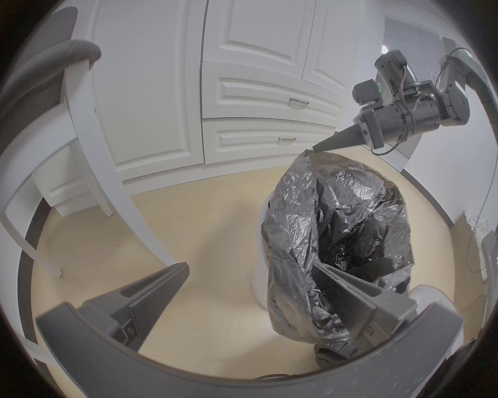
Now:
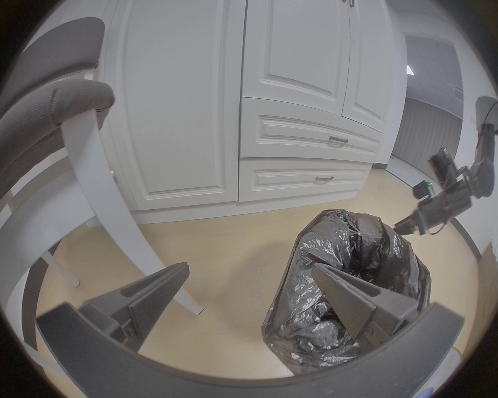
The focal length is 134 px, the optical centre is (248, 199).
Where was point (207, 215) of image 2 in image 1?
[176, 181]
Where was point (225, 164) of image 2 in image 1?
[188, 126]
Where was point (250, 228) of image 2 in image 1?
[218, 189]
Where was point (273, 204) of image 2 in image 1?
[239, 165]
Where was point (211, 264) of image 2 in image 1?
[184, 224]
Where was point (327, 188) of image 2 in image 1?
[291, 149]
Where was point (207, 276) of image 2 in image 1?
[181, 235]
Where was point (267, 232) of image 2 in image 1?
[235, 190]
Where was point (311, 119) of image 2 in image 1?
[271, 81]
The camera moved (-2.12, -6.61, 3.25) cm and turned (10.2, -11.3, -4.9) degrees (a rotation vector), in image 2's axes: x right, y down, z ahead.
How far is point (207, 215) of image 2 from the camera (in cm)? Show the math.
Same point in image 1: (176, 181)
Lens distortion: too large to triangulate
Depth ~ 54.5 cm
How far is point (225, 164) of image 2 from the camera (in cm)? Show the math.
Same point in image 1: (188, 126)
Lens distortion: too large to triangulate
Depth ~ 42.9 cm
